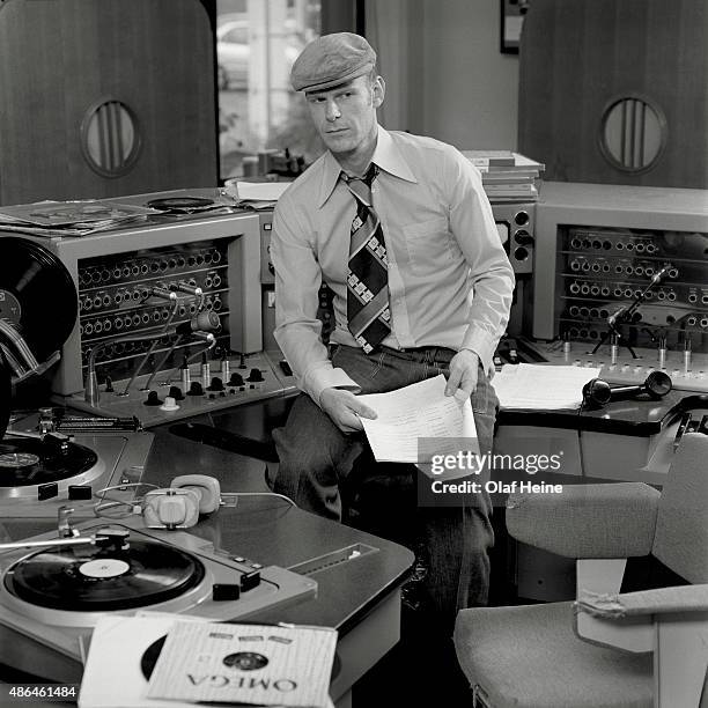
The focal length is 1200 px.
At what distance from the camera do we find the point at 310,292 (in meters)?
2.79

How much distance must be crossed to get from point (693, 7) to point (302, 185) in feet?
8.77

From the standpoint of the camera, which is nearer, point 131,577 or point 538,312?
point 131,577

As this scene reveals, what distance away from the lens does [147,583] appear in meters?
1.70

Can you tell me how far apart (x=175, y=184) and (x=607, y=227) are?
2404 millimetres

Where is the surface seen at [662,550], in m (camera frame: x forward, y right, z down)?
(2.17, 0.56, 0.35)

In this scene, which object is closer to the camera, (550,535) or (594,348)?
(550,535)

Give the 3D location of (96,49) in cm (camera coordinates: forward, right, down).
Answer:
(471, -101, -120)

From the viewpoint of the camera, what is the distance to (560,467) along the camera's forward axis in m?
2.73

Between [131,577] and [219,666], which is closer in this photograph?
[219,666]

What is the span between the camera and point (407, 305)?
280cm

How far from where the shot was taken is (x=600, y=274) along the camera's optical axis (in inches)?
127

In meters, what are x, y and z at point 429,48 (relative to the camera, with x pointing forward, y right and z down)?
(5.80, 0.37, -1.48)

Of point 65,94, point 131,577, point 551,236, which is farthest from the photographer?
point 65,94

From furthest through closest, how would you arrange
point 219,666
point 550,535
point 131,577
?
point 550,535, point 131,577, point 219,666

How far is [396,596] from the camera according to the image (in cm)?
187

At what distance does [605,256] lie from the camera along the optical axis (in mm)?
3217

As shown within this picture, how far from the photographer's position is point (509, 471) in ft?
9.17

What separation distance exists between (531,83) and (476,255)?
266cm

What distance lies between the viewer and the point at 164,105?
16.4ft

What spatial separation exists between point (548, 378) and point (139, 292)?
1.03 metres

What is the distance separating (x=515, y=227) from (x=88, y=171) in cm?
216

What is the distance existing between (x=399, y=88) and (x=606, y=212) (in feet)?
9.20
